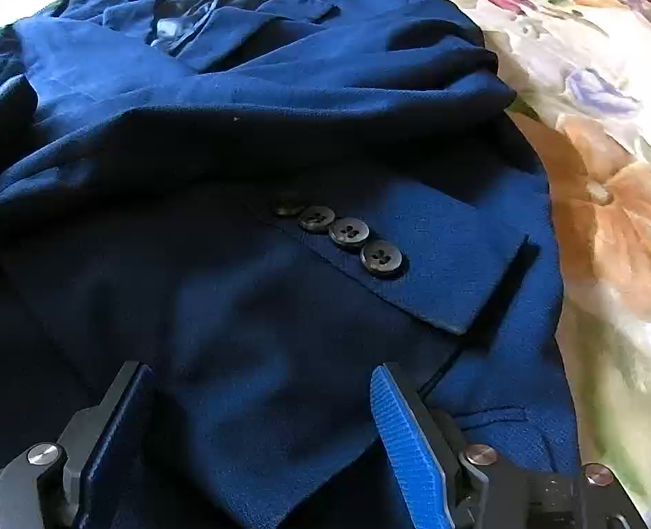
Query: how much further back is the point at (538, 145) compared to the point at (199, 425)
A rough figure will do.
Result: 140 millimetres.
Query: how much further back is the point at (356, 93) compared to the point at (500, 334)
A rough figure will do.
Result: 35 millimetres.
Query: how much further back is the point at (447, 235) compared to the point at (488, 410)
A rough figure will do.
Result: 29 millimetres.
Query: How distant is the point at (356, 93) from the point at (500, 334)? A rough figure will do.
Result: 103 millimetres.
Query: From the camera, how far is the point at (276, 316)? A rough figure will do.
Result: 116 millimetres.
Query: Estimate how far the point at (447, 235) lies from the point at (276, 316) in the physical scene. A rough figure will do.
Result: 61 millimetres.
Query: How much is the distance from the point at (488, 410) to the point at (199, 425)? A rough figure will do.
Result: 76 millimetres.
